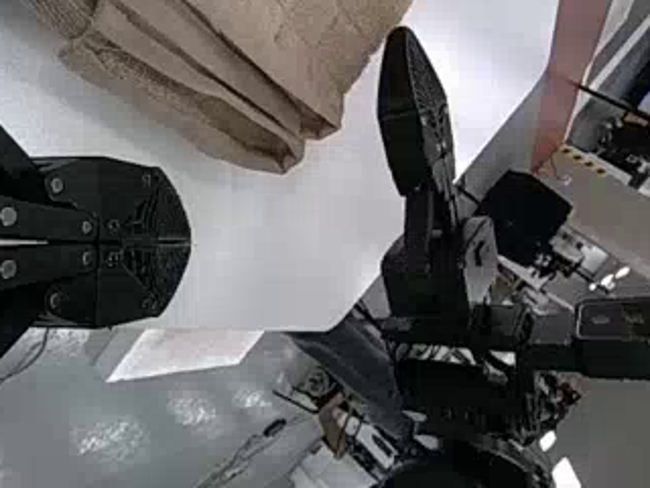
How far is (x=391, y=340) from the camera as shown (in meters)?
0.326

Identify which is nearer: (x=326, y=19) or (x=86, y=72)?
(x=86, y=72)

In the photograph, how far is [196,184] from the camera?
323 millimetres

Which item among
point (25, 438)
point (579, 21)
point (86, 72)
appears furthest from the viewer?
point (579, 21)

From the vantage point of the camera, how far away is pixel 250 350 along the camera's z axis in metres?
2.468

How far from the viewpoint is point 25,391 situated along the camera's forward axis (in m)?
1.459

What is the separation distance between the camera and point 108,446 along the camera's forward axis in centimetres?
205.4

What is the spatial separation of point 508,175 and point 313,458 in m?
3.530

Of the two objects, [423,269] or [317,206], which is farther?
[317,206]

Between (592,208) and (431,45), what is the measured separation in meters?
6.068

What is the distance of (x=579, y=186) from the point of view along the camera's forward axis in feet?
18.480

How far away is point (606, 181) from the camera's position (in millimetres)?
5542

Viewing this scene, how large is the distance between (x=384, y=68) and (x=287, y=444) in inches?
157.50

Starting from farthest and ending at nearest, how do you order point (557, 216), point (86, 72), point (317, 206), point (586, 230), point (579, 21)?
point (586, 230), point (557, 216), point (579, 21), point (317, 206), point (86, 72)

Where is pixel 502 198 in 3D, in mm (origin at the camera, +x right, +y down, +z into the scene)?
(1862, -478, 4540)

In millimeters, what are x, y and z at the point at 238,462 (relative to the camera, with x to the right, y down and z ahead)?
(-654, 1663, 3357)

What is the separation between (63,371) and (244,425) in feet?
6.111

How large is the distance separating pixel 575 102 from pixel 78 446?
5700mm

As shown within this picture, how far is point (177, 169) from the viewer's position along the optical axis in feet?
0.988

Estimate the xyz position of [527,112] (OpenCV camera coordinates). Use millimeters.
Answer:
(1872, -1213, 3994)

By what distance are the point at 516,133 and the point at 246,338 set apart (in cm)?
330.5

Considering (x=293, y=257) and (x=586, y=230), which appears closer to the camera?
(x=293, y=257)

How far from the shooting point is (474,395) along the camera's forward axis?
317 mm
